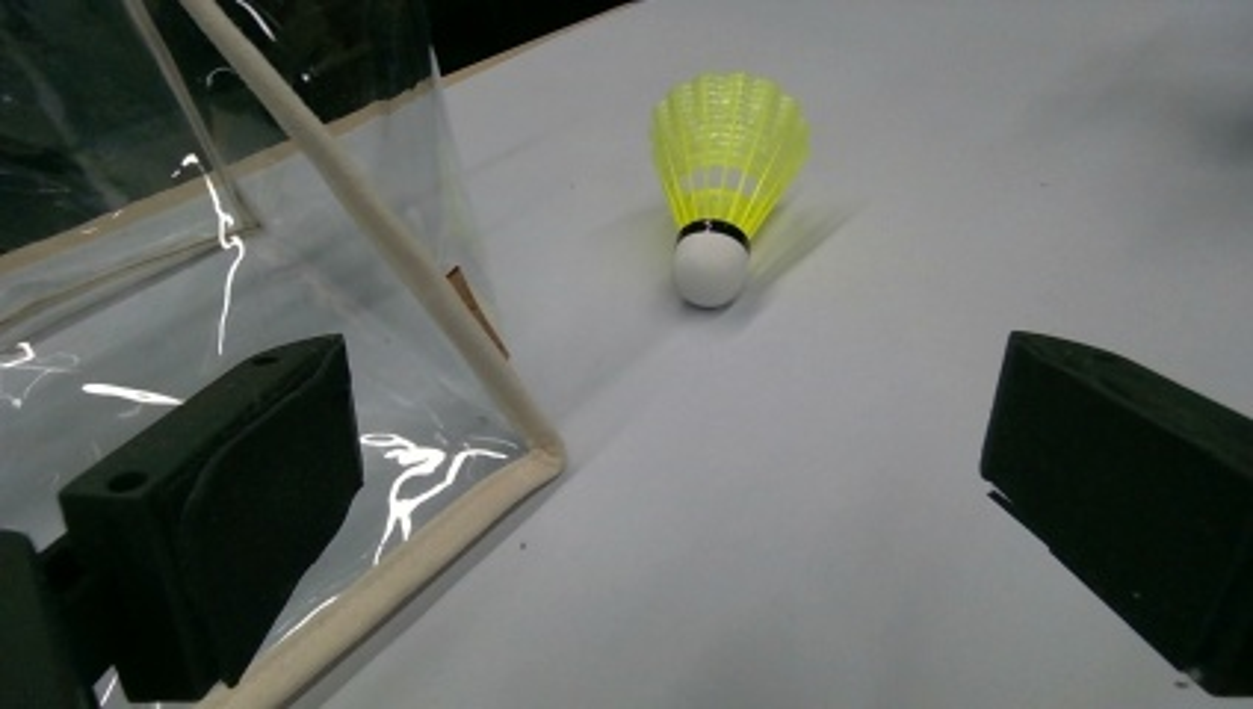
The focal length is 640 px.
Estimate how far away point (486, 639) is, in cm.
14.5
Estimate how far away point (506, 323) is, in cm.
23.6
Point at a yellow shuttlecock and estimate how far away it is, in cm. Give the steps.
Location: (728, 122)
Endpoints: (729, 75), (729, 302)
Apparent span = 302 - 75 = 227 px
Real span ~ 8.4 cm
Depth = focal length * real span / apparent span = 640 * 8.4 / 227 = 23.7 cm
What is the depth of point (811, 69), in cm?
40.0
